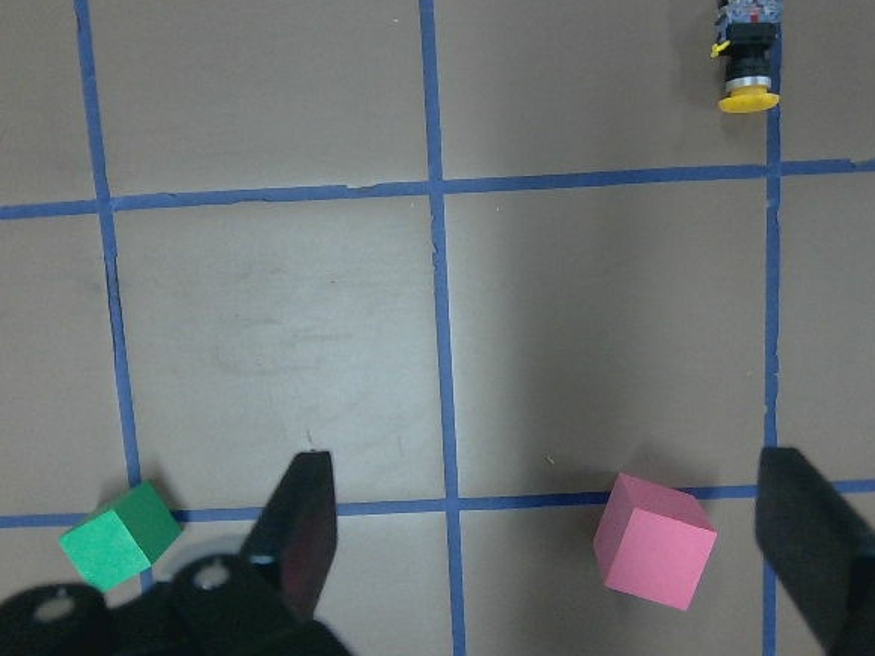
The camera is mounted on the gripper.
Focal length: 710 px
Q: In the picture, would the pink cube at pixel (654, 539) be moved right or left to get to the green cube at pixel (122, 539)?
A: Left
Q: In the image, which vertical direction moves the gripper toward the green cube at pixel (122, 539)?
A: Down
